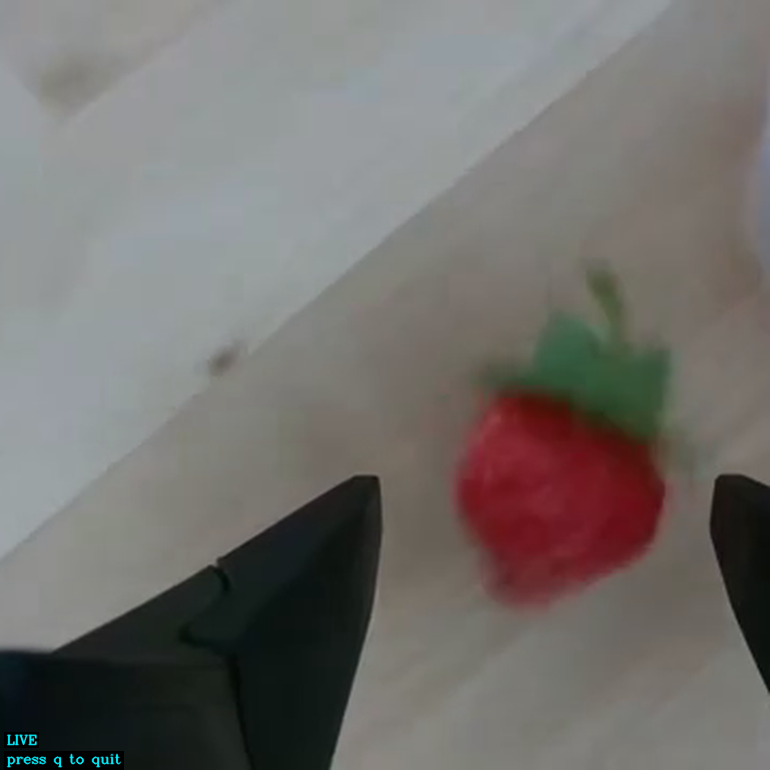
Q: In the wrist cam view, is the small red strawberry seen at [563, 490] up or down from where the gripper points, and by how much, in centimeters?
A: Target offset 0.9 centimetres up.
